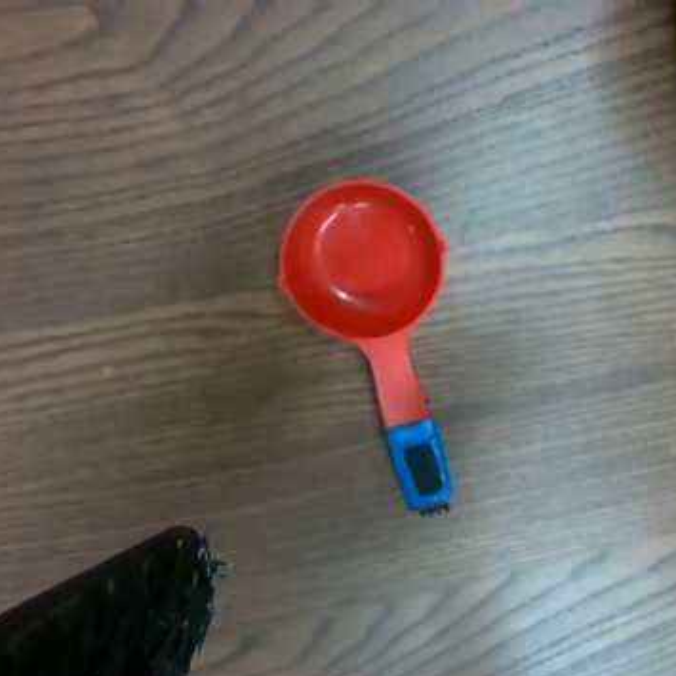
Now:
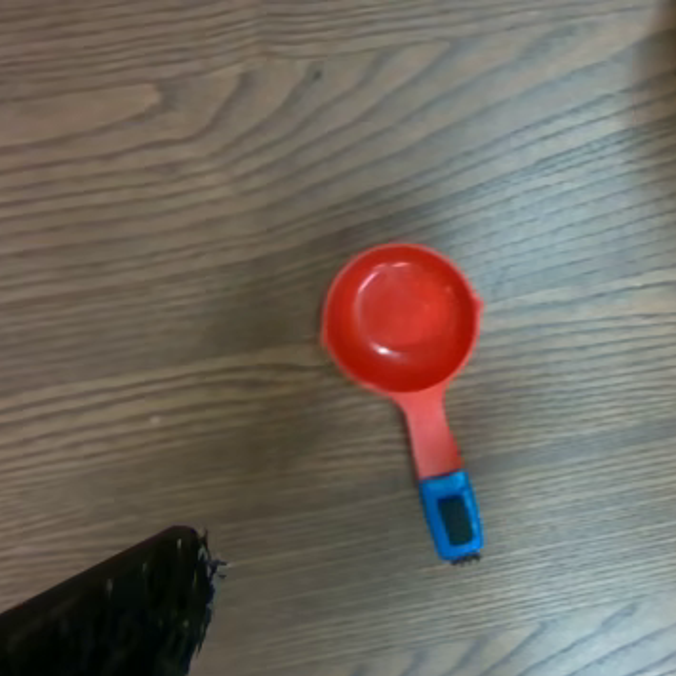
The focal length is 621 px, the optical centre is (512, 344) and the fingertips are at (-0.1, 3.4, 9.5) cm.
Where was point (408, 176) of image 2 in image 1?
[369, 112]
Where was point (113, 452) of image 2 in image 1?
[63, 404]
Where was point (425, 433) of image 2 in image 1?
[390, 381]
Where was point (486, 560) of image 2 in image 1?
[456, 510]
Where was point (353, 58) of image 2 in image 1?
out of view
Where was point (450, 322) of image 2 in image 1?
[414, 265]
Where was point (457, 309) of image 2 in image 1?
[422, 251]
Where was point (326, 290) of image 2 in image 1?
[283, 232]
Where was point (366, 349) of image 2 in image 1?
[327, 294]
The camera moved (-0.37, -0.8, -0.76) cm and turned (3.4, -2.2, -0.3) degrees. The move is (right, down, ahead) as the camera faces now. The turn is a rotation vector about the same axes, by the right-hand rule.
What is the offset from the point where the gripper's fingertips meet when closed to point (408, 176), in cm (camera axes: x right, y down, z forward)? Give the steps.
In image 1: (369, 112)
Lens distortion: small
Corrected for the turn = (369, 112) rotated by (-3.4, 2.2, 0.3) degrees = (398, 154)
Shift in y = 154 - 176 = -22 px
Pixels from centre = 154 - 344 = -190 px
Depth = (focal length * move down - pixels from centre * move ahead) / shift = (621 * (-0.8) - (-190) * (-0.76)) / (-22) = (-496.8 - 144.4) / (-22) = -641.2 / (-22) = 29.1 cm
Right of the camera = (x - centre x) * depth / focal length = (408 - 512) * 29.1 / 621 = -4.9 cm
Down from the camera = (y - centre y) * depth / focal length = (176 - 344) * 29.1 / 621 = -7.9 cm
From the fingertips = (right, down, depth) - fingertips = (-4.9, -7.9, 29.1) - (-0.1, 3.4, 9.5) = (-4.8, -11.3, 19.6) cm
Between the fingers? no
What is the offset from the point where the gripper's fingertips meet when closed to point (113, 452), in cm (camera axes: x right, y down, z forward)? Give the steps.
In image 1: (63, 404)
Lens distortion: small, but there's too little parallax to triangulate reliably
Depth ~ 28.1 cm
Right of the camera ~ -18.3 cm
Down from the camera ~ 4.9 cm
From the fingertips = (right, down, depth) - fingertips = (-18.3, 4.9, 28.1) - (-0.1, 3.4, 9.5) = (-18.2, 1.5, 18.6) cm
Between the fingers? no
